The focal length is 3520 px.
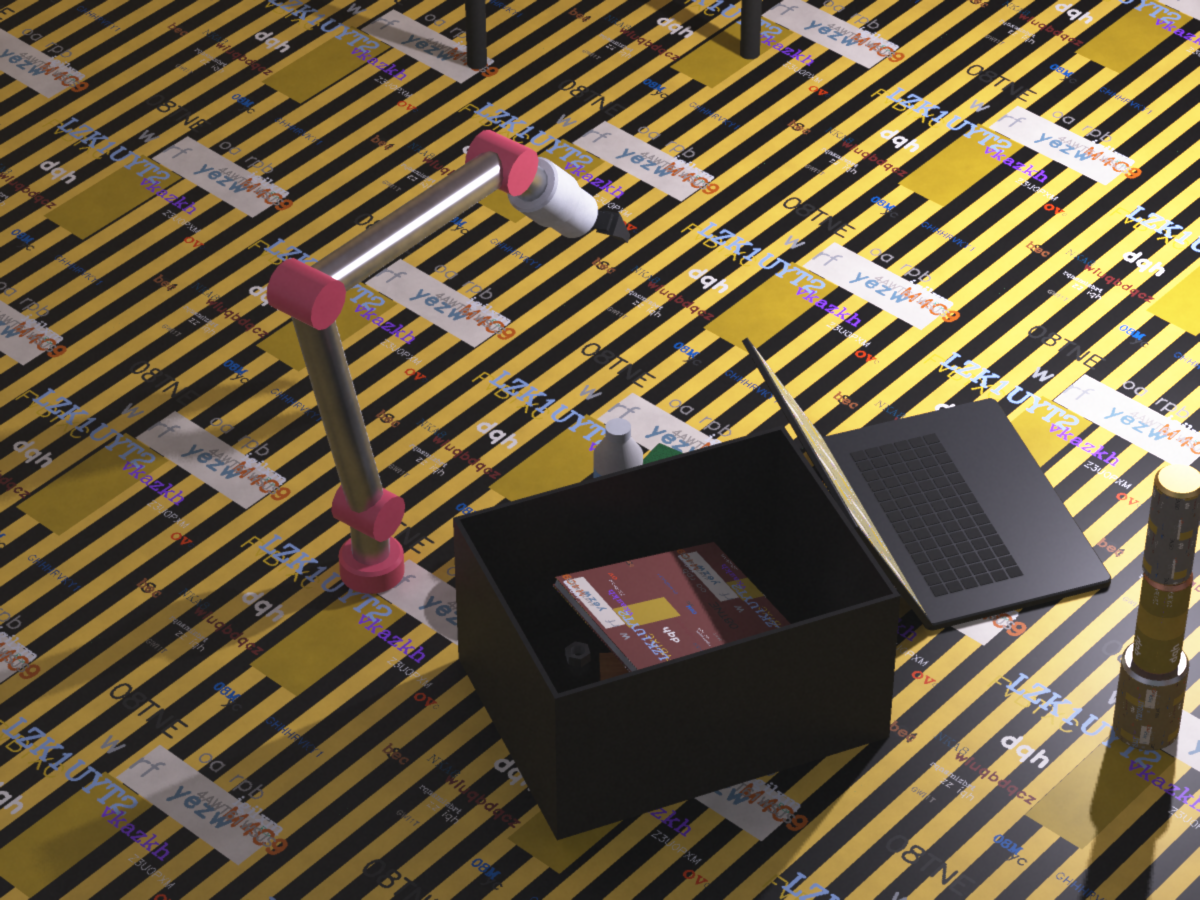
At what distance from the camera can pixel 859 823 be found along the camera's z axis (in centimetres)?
383.0

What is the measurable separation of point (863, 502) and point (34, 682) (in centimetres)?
99.8

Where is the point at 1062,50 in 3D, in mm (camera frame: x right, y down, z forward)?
(645, -557, 4906)

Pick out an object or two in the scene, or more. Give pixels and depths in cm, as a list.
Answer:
- book [669,604]: 389.6 cm

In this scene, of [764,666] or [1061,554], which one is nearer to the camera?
[764,666]

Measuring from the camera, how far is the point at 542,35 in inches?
194.29

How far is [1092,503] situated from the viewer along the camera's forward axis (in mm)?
4213

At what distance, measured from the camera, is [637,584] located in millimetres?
3906

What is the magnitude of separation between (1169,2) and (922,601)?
130.2 centimetres

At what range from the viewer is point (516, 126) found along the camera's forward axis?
15.670 feet

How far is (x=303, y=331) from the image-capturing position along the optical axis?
3779 millimetres

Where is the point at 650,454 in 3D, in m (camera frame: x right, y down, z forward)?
(0.061, 0.005, 4.233)

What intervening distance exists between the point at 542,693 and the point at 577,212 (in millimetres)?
688

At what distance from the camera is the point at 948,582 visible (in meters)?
4.09

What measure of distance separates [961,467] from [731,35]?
951 mm

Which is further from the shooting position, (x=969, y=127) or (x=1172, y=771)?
(x=969, y=127)

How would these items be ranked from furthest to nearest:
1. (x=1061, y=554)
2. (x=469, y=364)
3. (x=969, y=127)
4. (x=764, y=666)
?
(x=969, y=127)
(x=469, y=364)
(x=1061, y=554)
(x=764, y=666)

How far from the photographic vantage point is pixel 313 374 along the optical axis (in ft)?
12.60
